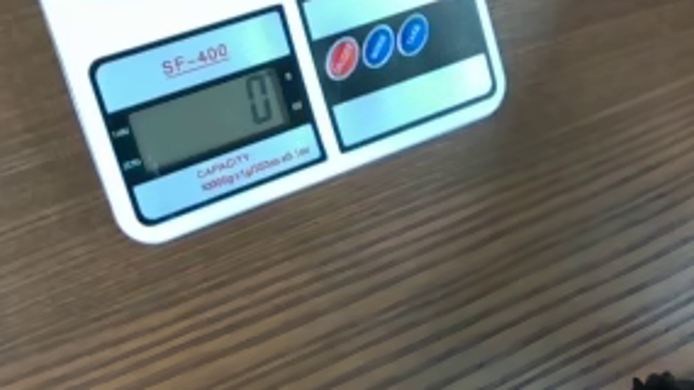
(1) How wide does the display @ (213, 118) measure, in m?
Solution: 0.019 meters.
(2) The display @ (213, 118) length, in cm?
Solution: 5.0 centimeters.
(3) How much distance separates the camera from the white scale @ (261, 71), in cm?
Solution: 26.3 centimeters.
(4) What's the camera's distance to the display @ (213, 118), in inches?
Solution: 10.1 inches.
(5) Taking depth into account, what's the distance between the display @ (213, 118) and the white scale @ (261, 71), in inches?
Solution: 0.9 inches.
